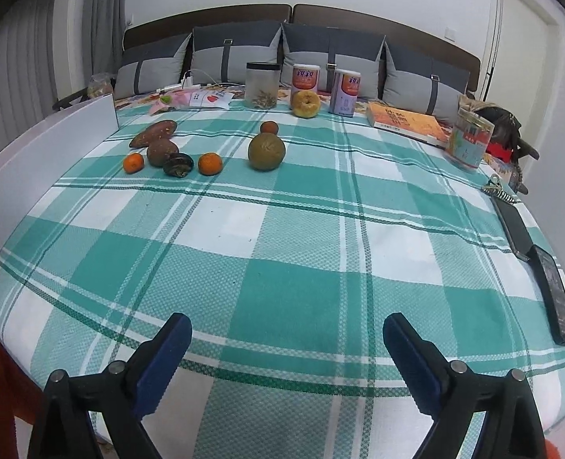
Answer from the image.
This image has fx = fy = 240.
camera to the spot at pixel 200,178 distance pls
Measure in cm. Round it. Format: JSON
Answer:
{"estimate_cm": 29}
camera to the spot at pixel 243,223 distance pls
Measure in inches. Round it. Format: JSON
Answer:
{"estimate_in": 9}
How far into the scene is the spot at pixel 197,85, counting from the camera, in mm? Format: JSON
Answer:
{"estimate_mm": 1152}
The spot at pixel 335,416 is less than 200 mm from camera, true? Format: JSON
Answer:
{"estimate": true}
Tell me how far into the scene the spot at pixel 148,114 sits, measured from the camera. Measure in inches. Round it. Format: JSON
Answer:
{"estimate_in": 22}
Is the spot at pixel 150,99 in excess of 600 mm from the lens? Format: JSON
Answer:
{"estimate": true}
